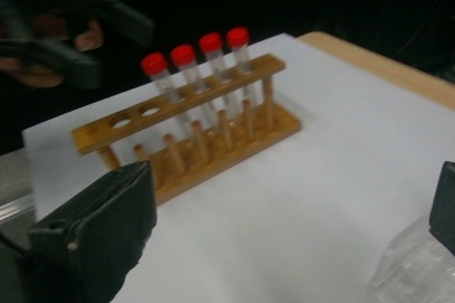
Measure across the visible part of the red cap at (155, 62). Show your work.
Real span ≈ 2.2 cm
Endpoints: (144, 68), (164, 58)
Span in pixels = √((164 - 144)² + (68 - 58)²) = 22 px
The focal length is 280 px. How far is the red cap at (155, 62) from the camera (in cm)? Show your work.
Distance from the camera = focal length · real span / span in pixels = 280 · 2.2 / 22 = 28.0 cm
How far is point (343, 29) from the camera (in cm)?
147.4
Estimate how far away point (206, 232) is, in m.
0.280
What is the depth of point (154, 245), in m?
0.273
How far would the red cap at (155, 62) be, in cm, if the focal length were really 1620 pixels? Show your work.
Distance from the camera = focal length · real span / span in pixels = 1620 · 2.2 / 22 = 162.0 cm
